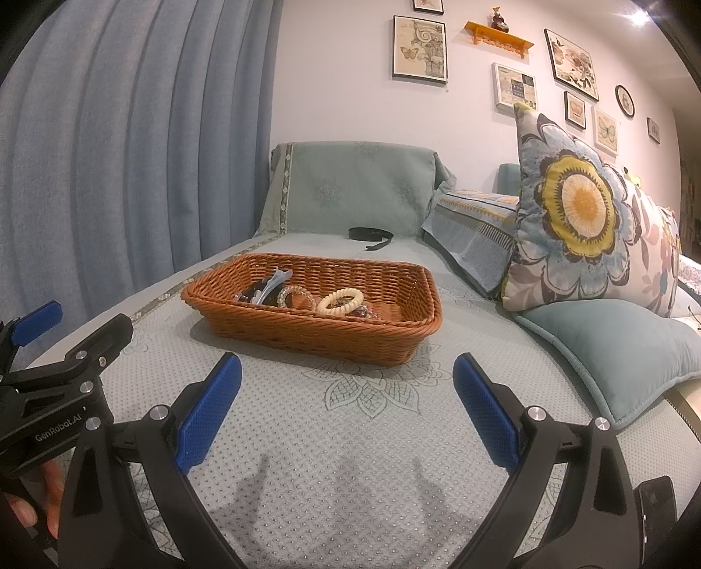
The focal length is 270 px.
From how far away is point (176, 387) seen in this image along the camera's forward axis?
0.209 m

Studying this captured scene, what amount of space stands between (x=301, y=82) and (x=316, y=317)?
1478 millimetres

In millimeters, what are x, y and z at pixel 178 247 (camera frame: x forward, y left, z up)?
(722, 536, 118)

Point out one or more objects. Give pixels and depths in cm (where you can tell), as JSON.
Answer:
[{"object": "cream coiled hair tie", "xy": [341, 301]}, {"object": "dark phone", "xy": [655, 503]}, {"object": "black strap", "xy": [373, 235], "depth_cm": 107.4}, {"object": "light blue hair clip", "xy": [274, 280], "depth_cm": 31.0}, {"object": "clear beaded bracelet", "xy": [298, 294]}]

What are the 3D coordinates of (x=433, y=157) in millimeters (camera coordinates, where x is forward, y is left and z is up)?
(1160, -405, 613)

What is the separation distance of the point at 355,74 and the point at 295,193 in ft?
2.505

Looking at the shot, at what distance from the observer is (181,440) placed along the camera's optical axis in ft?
0.180

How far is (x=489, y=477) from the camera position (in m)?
0.135

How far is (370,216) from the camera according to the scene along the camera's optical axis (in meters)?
1.163

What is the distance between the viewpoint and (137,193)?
1.704 ft

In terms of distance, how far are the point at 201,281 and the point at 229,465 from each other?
23.5 centimetres

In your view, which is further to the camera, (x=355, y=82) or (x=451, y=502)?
(x=355, y=82)

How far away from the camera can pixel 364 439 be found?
179 millimetres

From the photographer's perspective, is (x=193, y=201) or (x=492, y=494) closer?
(x=492, y=494)

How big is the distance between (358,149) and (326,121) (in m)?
0.292

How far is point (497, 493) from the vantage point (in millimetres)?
121

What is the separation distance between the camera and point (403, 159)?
3.727ft

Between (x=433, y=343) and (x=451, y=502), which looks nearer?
(x=451, y=502)
